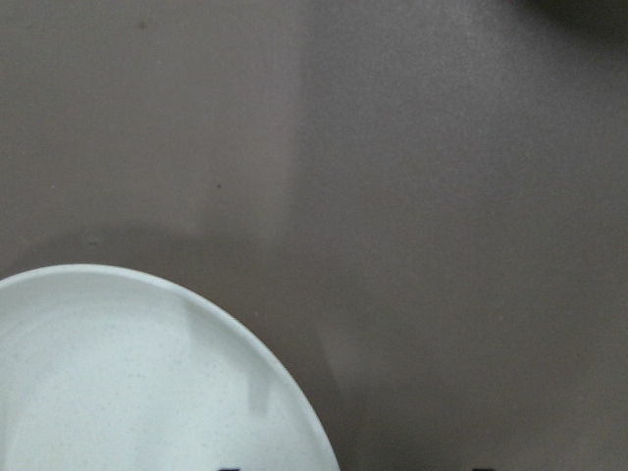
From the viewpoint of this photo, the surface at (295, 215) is 181 mm away.
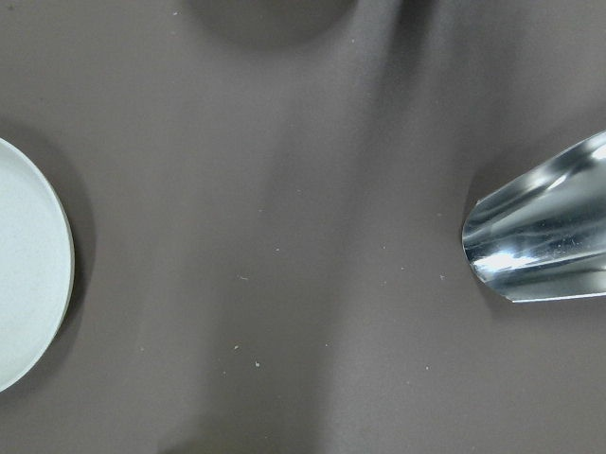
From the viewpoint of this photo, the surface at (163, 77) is 322 mm away.
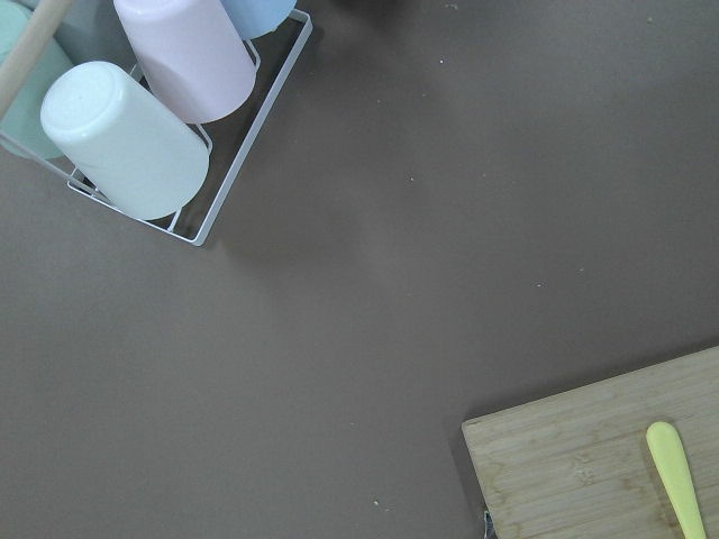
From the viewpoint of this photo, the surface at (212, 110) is 356 mm away.
